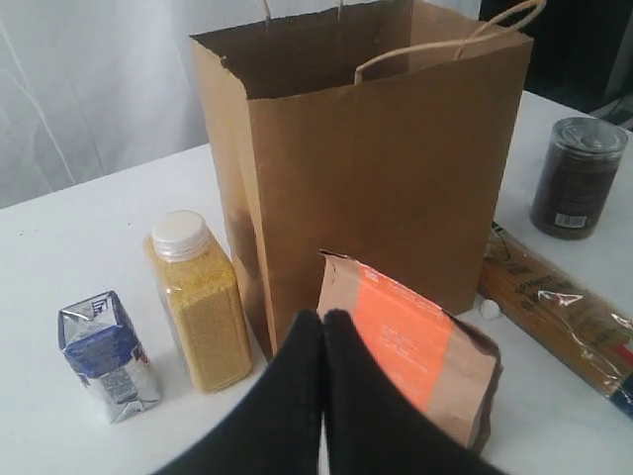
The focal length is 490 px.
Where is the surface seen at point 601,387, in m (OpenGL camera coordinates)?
(0.239, -0.143, -0.411)

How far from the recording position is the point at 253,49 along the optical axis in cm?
40.3

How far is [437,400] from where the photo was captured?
0.30 meters

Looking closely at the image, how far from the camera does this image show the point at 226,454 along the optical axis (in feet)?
0.21

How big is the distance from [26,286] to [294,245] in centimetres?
38.1

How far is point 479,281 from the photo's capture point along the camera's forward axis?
50.8 cm

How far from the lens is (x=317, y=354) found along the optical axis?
0.09 metres

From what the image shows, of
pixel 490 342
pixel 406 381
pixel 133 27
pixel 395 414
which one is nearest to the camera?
pixel 395 414

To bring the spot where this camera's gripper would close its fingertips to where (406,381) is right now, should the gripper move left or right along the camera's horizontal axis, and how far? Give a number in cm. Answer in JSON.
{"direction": "right", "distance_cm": 5.8}

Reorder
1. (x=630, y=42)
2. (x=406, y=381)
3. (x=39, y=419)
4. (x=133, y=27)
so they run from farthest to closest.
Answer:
(x=630, y=42) → (x=133, y=27) → (x=39, y=419) → (x=406, y=381)

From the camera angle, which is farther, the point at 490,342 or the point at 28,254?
the point at 28,254

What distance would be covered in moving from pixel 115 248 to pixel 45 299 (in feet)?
0.31

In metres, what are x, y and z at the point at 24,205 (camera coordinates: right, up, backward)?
(-0.404, 0.014, -0.684)

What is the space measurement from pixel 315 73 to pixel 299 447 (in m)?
0.41

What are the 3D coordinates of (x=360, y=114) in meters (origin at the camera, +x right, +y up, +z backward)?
(0.028, 0.061, -0.295)

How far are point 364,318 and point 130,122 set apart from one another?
2.092ft

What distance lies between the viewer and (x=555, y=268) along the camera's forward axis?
522mm

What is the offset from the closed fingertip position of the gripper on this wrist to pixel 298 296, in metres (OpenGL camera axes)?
(-0.014, -0.030, -0.250)

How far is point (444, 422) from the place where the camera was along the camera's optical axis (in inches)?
12.07

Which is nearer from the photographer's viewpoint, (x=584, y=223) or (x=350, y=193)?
(x=350, y=193)

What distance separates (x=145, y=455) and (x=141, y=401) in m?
0.04

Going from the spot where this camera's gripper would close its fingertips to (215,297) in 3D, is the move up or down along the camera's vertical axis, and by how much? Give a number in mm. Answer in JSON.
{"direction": "down", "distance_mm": 30}

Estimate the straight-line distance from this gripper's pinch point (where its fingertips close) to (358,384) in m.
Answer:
0.04

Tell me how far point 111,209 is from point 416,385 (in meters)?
0.51

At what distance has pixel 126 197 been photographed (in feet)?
2.26

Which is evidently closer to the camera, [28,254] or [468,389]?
[468,389]

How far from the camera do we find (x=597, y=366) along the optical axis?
1.357 ft
